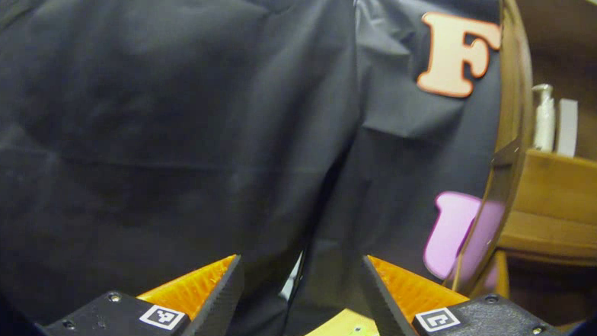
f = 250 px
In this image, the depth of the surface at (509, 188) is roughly 261 mm.
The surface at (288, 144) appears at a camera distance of 511 mm.
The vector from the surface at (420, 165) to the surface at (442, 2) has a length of 705 mm.
